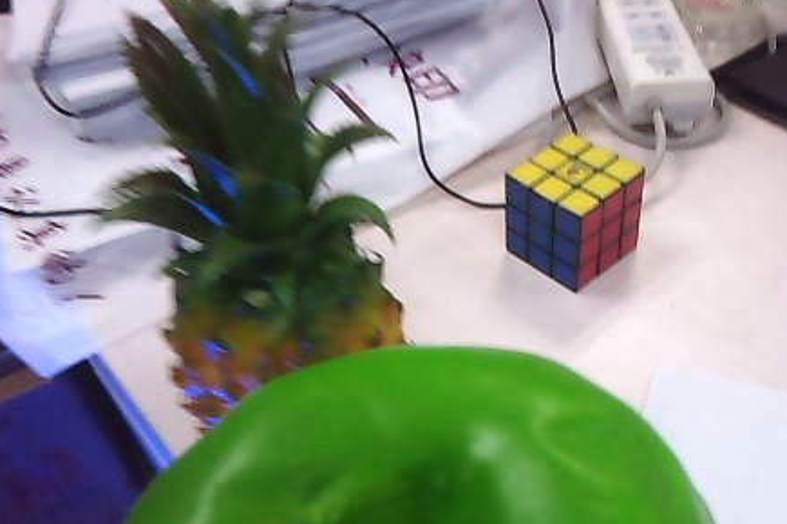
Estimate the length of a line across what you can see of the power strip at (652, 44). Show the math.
Physical size ≈ 6.2 cm
Opposite edges: (607, 59), (688, 34)
Size in pixels = sqrt((688 - 607)^2 + (59 - 34)^2) = 85 px
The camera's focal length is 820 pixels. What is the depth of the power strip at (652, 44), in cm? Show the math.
Distance from the camera = focal length * physical size / size in pixels = 820 * 6.2 / 85 = 59.8 cm
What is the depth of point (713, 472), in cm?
38.9
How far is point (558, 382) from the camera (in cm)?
10.2
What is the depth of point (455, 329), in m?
0.46
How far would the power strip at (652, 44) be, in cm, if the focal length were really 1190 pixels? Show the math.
Distance from the camera = focal length * physical size / size in pixels = 1190 * 6.2 / 85 = 86.8 cm
